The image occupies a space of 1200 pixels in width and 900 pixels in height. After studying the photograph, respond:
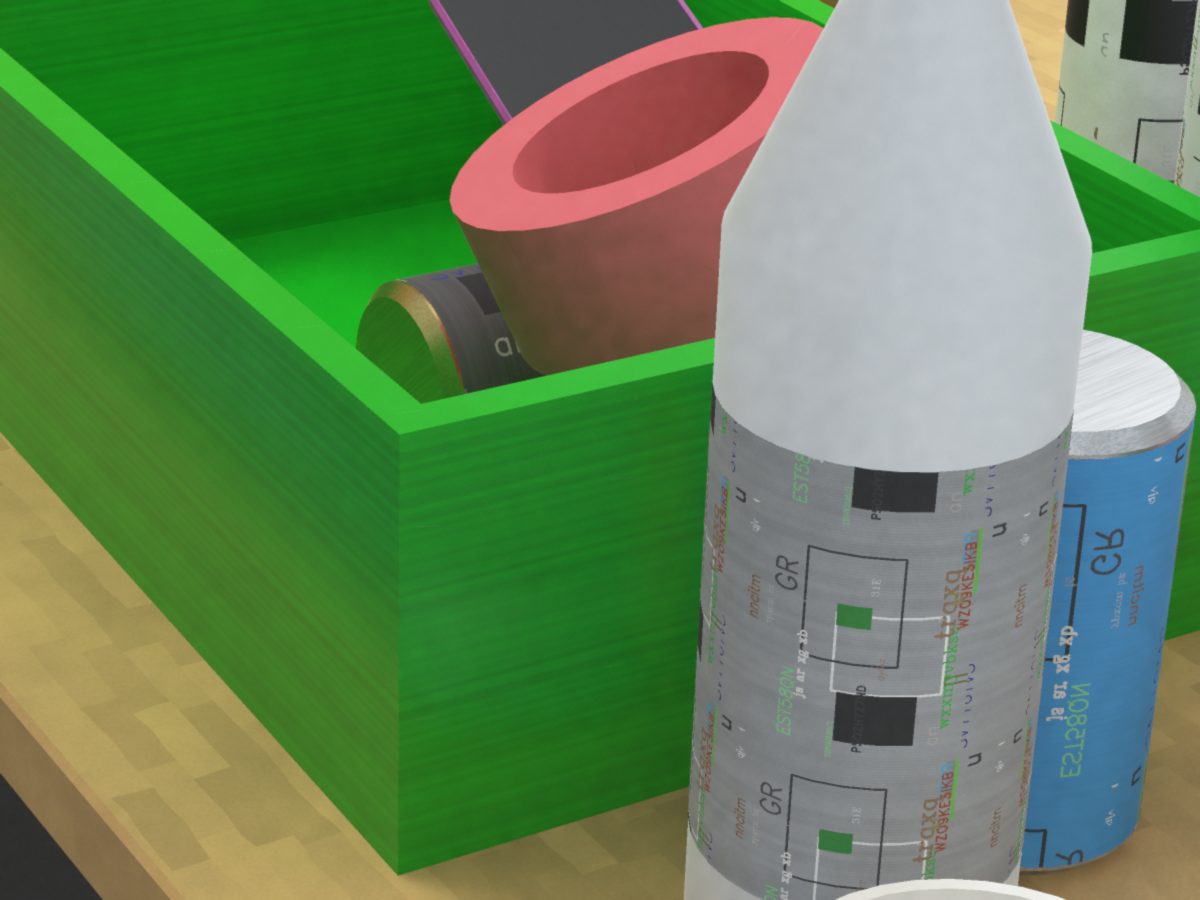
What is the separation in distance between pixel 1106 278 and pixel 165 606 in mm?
273

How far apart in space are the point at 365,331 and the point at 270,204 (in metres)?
0.185

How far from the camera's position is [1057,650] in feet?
2.309

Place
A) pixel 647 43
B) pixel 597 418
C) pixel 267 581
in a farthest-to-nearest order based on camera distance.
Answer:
1. pixel 647 43
2. pixel 267 581
3. pixel 597 418

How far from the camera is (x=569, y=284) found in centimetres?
78.8

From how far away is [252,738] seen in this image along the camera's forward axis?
0.781 m

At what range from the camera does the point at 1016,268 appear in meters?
0.588

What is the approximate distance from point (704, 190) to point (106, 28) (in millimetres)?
312

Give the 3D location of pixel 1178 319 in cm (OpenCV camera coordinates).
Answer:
(15.2, -3.4, 79.0)

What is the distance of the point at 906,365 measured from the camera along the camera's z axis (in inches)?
23.21

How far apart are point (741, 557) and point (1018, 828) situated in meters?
0.095

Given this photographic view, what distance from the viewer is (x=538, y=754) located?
28.98 inches

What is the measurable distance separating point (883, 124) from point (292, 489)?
0.213m

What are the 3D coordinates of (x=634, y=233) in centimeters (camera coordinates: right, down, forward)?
(0.9, -5.6, 77.4)

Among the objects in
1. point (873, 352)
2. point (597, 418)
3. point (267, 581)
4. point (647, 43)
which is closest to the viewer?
point (873, 352)

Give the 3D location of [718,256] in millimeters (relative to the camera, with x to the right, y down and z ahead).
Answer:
(31, -50, 778)

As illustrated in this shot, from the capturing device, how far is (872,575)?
611 millimetres

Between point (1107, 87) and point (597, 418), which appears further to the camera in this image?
point (1107, 87)

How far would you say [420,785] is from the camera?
72.0cm

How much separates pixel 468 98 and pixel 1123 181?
0.332m

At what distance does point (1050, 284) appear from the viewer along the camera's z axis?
594 mm

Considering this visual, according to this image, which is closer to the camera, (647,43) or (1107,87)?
(647,43)
